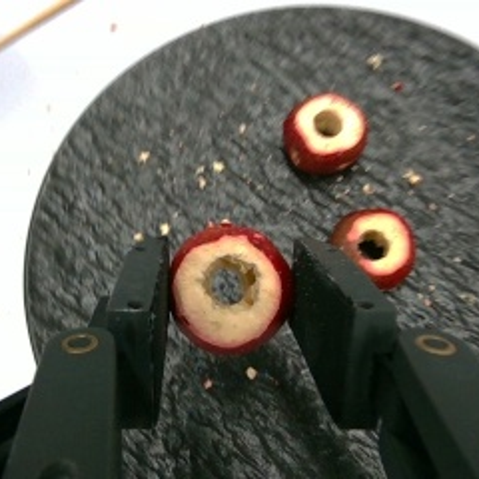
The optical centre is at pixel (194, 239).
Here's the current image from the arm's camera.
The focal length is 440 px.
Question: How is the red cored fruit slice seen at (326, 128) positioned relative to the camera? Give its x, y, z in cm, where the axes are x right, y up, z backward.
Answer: (5.0, 4.2, -16.5)

